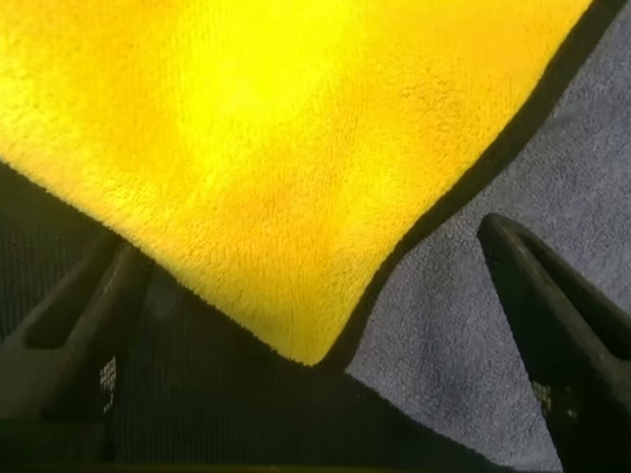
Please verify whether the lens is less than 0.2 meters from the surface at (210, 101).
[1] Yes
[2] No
1
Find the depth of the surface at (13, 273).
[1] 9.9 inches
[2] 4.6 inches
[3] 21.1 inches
2
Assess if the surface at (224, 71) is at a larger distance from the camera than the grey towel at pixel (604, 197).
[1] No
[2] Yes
1
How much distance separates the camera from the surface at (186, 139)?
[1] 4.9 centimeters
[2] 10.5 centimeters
2
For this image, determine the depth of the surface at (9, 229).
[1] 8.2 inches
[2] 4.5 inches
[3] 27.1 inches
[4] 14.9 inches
2
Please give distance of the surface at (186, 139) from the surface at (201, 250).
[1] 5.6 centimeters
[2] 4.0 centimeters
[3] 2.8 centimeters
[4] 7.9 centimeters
3
